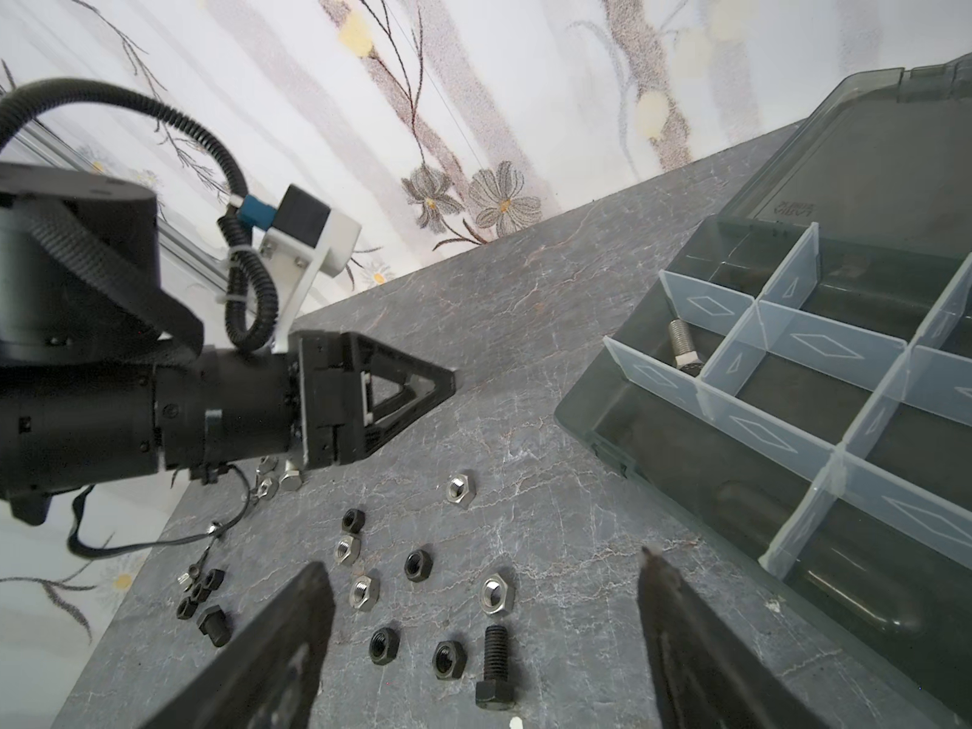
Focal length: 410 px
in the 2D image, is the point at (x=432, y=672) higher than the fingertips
no
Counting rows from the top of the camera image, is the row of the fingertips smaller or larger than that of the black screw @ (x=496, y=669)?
smaller
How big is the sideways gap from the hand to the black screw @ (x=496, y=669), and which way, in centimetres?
right: 1 cm
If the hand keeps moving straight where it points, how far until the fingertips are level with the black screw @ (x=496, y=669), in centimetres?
9 cm
